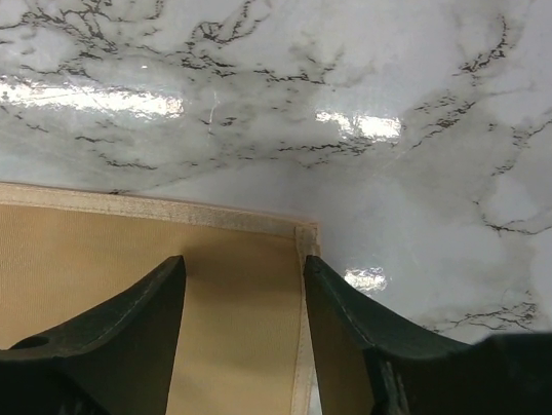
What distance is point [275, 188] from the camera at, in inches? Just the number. 5.7
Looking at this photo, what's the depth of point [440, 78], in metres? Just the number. 0.134
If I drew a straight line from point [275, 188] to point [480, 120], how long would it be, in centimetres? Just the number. 7.3
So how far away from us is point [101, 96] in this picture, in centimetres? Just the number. 13.5
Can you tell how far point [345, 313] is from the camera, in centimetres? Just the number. 9.1
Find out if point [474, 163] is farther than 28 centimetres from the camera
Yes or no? no
